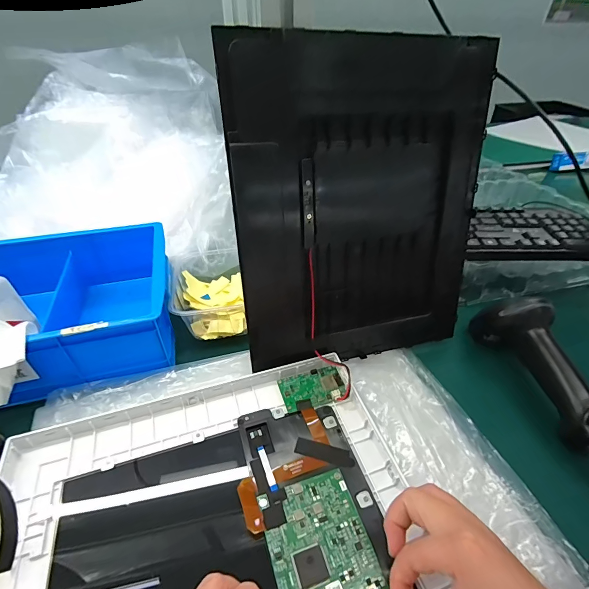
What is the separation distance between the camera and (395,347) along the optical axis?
1.324 feet

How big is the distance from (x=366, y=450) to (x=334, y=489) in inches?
1.90

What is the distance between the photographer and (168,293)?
0.392 m

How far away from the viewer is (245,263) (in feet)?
0.997

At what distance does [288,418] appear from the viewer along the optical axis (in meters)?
0.320

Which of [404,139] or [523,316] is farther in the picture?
[523,316]

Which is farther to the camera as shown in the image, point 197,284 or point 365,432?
point 197,284

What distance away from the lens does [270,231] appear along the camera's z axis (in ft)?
0.979

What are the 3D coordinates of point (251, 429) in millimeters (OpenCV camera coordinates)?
(-39, 124, 313)

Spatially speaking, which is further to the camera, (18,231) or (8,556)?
(18,231)

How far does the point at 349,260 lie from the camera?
0.339m

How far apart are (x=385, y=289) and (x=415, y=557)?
23.5 centimetres

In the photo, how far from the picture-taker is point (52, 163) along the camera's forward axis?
637 mm

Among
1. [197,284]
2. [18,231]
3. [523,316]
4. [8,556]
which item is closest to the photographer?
[8,556]

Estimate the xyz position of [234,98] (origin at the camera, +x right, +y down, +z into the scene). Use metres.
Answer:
(-0.043, -0.142, 0.255)

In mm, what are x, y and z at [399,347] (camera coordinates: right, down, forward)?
(124, 62, 403)

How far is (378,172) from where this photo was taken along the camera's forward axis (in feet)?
1.026

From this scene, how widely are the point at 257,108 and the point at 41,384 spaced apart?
324 mm

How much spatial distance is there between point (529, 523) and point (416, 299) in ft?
0.703

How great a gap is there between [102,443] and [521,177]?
2.672 feet

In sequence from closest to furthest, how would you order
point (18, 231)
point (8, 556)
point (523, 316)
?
point (8, 556) → point (523, 316) → point (18, 231)

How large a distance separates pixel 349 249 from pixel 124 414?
262 mm

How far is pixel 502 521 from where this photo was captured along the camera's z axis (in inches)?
10.29
